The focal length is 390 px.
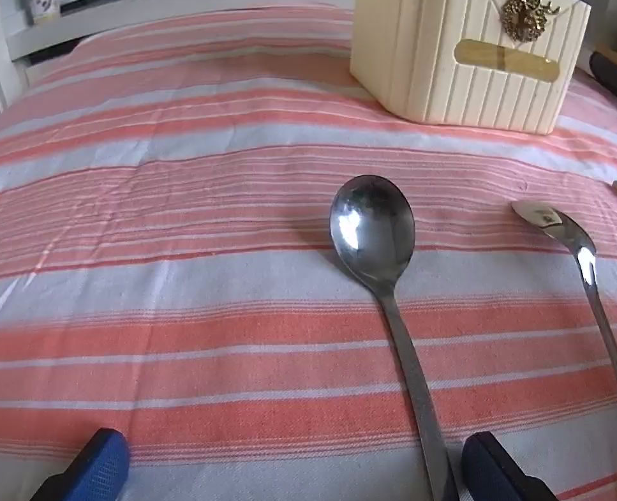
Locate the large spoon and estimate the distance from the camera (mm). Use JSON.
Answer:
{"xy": [372, 220], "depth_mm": 153}

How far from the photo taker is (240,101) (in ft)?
0.857

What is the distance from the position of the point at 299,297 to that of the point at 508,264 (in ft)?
0.316

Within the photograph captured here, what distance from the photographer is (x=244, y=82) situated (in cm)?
29.0

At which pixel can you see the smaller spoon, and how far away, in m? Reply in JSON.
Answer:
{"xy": [544, 217], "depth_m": 0.178}

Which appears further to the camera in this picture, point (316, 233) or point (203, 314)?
point (316, 233)

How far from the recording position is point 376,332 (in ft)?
0.436

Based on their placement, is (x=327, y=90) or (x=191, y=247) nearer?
(x=191, y=247)

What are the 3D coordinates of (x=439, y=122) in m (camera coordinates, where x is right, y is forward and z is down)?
(0.091, 0.260, -0.093)

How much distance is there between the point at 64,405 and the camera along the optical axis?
0.105 m

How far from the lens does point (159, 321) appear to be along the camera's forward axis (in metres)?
0.131

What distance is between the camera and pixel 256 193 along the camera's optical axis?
0.185 meters

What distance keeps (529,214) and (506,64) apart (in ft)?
0.411

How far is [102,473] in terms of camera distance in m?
0.078

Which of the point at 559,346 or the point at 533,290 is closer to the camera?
the point at 559,346

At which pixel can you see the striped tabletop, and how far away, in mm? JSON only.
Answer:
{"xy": [107, 258], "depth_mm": 152}

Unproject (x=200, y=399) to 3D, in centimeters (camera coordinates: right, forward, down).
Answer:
(-3.3, 11.1, 4.5)

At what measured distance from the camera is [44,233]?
16.4 cm

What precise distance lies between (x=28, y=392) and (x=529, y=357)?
184 millimetres

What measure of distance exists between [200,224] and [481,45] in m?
0.212
